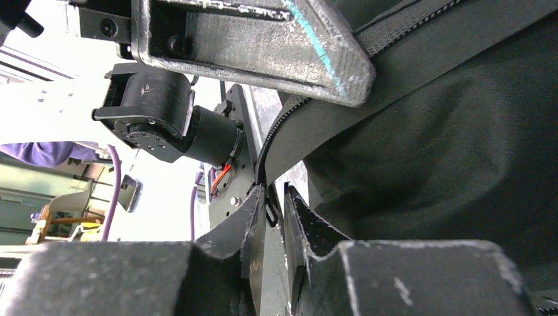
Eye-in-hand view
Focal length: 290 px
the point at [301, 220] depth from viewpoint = 9.5 centimetres
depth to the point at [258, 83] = 10.0 centimetres
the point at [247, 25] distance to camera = 10.0 centimetres
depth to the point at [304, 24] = 9.1 centimetres
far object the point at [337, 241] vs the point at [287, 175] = the point at [287, 175]
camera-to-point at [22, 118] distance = 27.6 centimetres
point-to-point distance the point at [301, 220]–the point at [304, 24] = 6.4 centimetres
